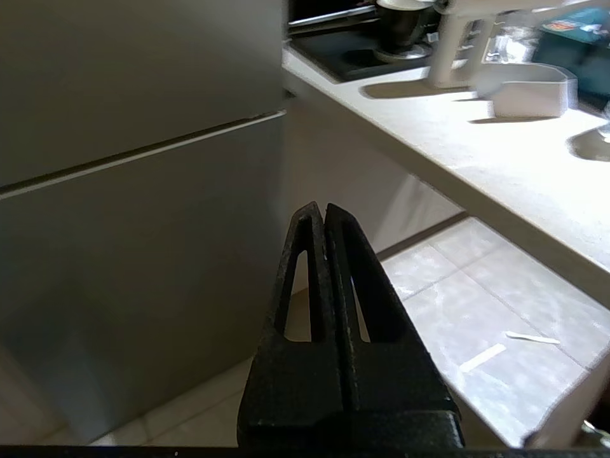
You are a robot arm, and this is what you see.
Prompt: Is the spot at pixel (277,151) at a shallower depth than the spot at pixel (180,416)? Answer yes or no.
Response: Yes

Prompt: How far is the spot at pixel (275,33) from where the picture was taken?
Response: 68.4 cm

Prompt: Can you tell if the spot at pixel (271,104) is closer to the camera than the spot at pixel (518,394)? Answer yes or no.
Response: Yes

Prompt: Camera distance of the spot at pixel (105,362)?
Response: 90.2 cm

Prompt: how far away is the spot at pixel (508,171) from the camera in this shot
Response: 57.1 cm

